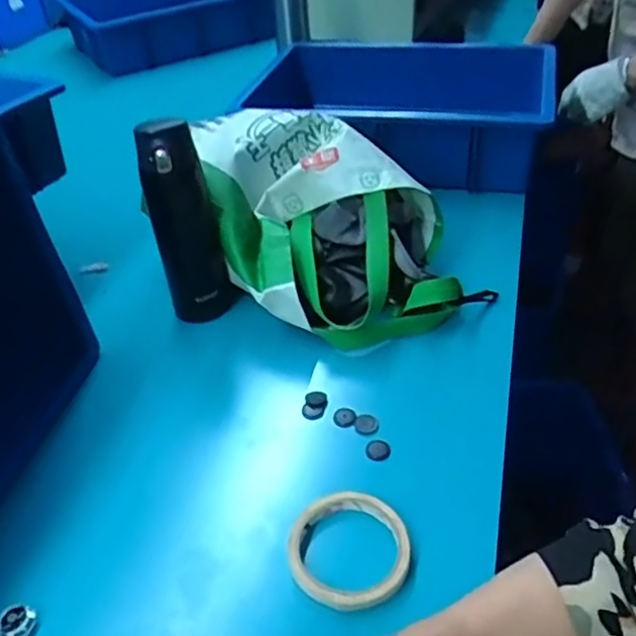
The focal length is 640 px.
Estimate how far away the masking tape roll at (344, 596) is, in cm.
48.9
